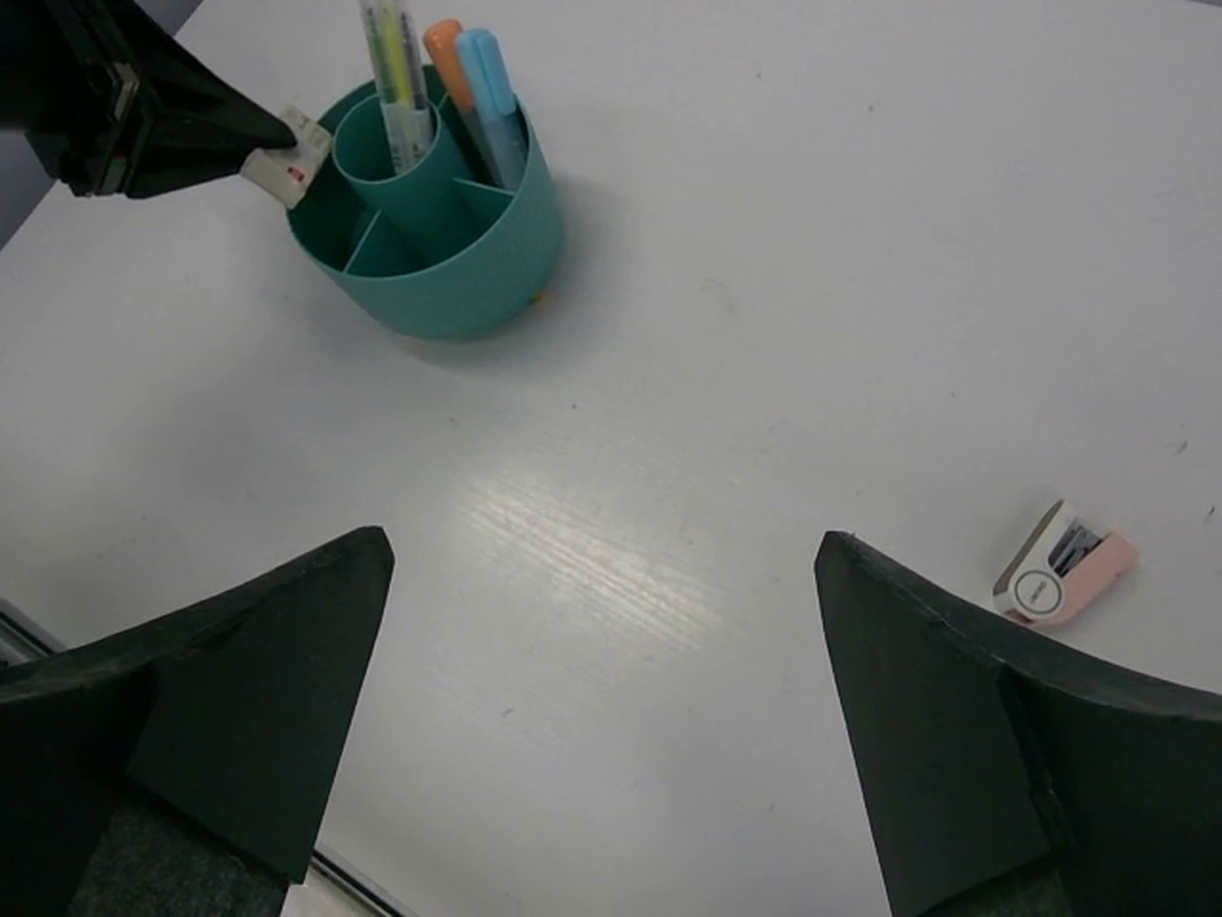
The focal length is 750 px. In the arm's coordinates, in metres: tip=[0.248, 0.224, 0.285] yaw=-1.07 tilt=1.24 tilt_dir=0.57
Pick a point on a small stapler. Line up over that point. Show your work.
Small stapler: pixel (1066, 562)
Where the gripper would land: (720, 668)
Offset right in the image ≈ 0.171 m
Offset up in the image ≈ 0.044 m
Image right, in the arm's axes = (cos(yaw), sin(yaw)) = (cos(-1.07), sin(-1.07)) = (0.480, -0.877)
Image up, in the arm's axes = (-sin(yaw), cos(yaw)) = (0.877, 0.480)
Move = offset right * image right + offset up * image up = 0.171 * (0.480, -0.877) + 0.044 * (0.877, 0.480) = (0.121, -0.129) m
New position = tip + move = (0.248, 0.224) + (0.121, -0.129) = (0.369, 0.095) m
Distance to move = sqrt(0.121^2 + (-0.129)^2) = 0.177 m
Lined up to begin with (within 0.02 m)? 0.177 >= 0.02, so no
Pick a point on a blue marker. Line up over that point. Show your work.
Blue marker: pixel (478, 46)
Where the gripper would land: (720, 668)
Offset right in the image ≈ -0.104 m
Offset up in the image ≈ 0.311 m
Image right, in the arm's axes = (cos(yaw), sin(yaw)) = (cos(-1.07), sin(-1.07)) = (0.480, -0.877)
Image up, in the arm's axes = (-sin(yaw), cos(yaw)) = (0.877, 0.480)
Move = offset right * image right + offset up * image up = -0.104 * (0.480, -0.877) + 0.311 * (0.877, 0.480) = (0.223, 0.240) m
New position = tip + move = (0.248, 0.224) + (0.223, 0.240) = (0.471, 0.464) m
Distance to move = sqrt(0.223^2 + 0.240^2) = 0.328 m
Lined up to begin with (within 0.02 m)? 0.328 >= 0.02, so no
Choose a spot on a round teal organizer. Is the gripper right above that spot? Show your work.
Round teal organizer: pixel (434, 228)
Where the gripper would land: (720, 668)
Offset right in the image ≈ -0.145 m
Offset up in the image ≈ 0.237 m
Image right, in the arm's axes = (cos(yaw), sin(yaw)) = (cos(-1.07), sin(-1.07)) = (0.480, -0.877)
Image up, in the arm's axes = (-sin(yaw), cos(yaw)) = (0.877, 0.480)
Move = offset right * image right + offset up * image up = -0.145 * (0.480, -0.877) + 0.237 * (0.877, 0.480) = (0.138, 0.241) m
New position = tip + move = (0.248, 0.224) + (0.138, 0.241) = (0.386, 0.465) m
Distance to move = sqrt(0.138^2 + 0.241^2) = 0.278 m
Lined up (within 0.02 m)? 0.278 >= 0.02, so no
